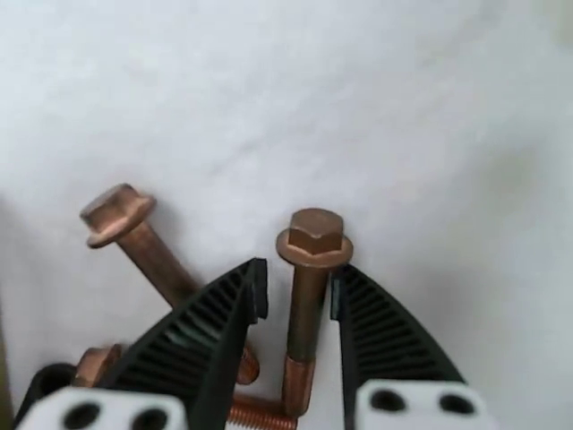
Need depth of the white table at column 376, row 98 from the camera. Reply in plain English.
Along the camera's viewing axis, the white table at column 376, row 98 is 0.100 m out.
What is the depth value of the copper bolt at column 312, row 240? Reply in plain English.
The camera is separated from the copper bolt at column 312, row 240 by 0.104 m.
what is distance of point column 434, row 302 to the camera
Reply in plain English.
Seen from the camera, point column 434, row 302 lies at a depth of 0.122 m.
